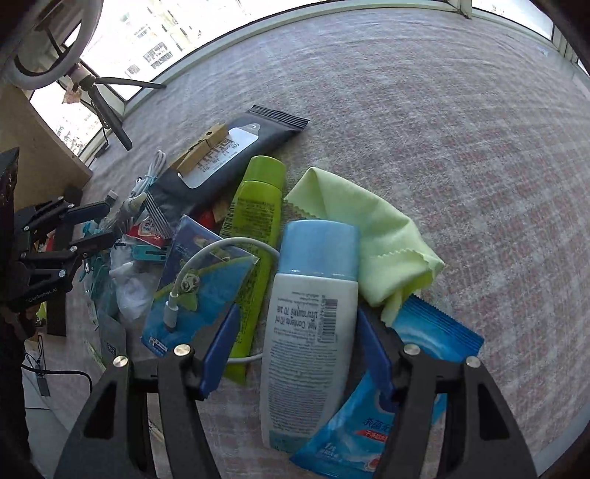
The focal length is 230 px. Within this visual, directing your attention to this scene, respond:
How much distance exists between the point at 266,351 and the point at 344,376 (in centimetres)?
4.3

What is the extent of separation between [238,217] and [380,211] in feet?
0.29

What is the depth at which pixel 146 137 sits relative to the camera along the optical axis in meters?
0.28

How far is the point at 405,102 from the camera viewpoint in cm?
15.7

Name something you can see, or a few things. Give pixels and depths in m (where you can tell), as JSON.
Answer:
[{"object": "white bottle", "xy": [310, 324], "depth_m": 0.102}, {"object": "blue card", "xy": [199, 287], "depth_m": 0.133}, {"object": "counter", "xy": [443, 111], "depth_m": 0.144}, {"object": "green tube", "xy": [254, 221], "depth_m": 0.143}, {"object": "green cloth", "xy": [372, 236], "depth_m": 0.120}, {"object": "blue tissue pack", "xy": [369, 439]}]

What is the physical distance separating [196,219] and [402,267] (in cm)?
13.5

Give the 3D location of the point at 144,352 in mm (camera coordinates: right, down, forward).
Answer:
(-143, 101, 162)

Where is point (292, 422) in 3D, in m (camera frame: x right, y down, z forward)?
(-0.001, 0.091, 0.091)

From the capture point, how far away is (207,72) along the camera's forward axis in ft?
0.95

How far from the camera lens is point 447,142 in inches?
5.34

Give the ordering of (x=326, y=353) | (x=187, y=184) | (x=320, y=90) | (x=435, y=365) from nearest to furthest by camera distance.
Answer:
1. (x=435, y=365)
2. (x=326, y=353)
3. (x=187, y=184)
4. (x=320, y=90)

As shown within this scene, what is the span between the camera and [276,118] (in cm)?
18.1

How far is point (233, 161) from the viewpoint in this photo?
0.523ft

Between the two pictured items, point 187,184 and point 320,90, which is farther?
point 320,90

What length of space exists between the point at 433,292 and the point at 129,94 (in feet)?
2.19

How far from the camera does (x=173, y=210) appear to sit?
0.15 m

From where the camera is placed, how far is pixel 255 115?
188mm

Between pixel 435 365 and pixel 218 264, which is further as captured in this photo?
pixel 218 264
